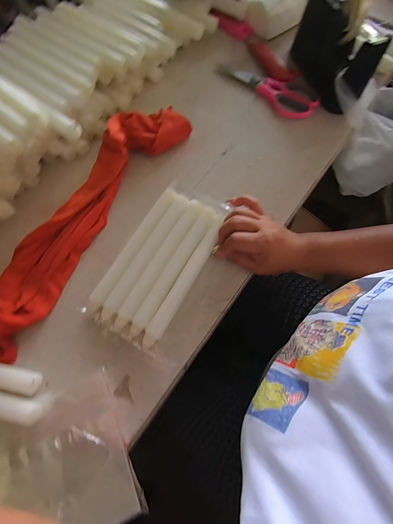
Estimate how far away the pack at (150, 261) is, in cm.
34.5
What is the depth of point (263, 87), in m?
0.43
